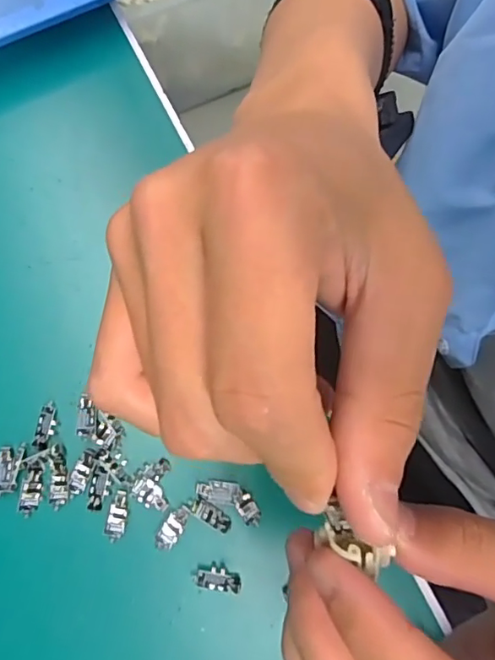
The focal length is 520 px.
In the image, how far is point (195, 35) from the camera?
87.8 cm

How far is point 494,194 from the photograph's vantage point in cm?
29.2

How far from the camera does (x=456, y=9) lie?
0.250 meters

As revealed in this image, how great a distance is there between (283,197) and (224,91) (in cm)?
115.2

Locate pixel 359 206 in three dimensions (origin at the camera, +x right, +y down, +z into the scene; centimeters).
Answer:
(2.6, -3.1, 12.1)

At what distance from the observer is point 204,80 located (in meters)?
1.029

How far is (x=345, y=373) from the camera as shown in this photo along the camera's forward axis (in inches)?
5.05

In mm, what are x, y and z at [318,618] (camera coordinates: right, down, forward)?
(17, 70, 146)

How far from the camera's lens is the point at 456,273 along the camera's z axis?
1.115ft

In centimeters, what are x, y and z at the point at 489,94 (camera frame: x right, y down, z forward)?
(12.1, -12.3, 25.3)

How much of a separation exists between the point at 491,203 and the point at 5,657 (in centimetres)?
38.1

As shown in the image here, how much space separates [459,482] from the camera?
1.605 ft

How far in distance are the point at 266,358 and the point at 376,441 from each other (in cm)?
4.0

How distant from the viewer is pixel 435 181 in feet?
1.014

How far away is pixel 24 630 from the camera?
0.329 m
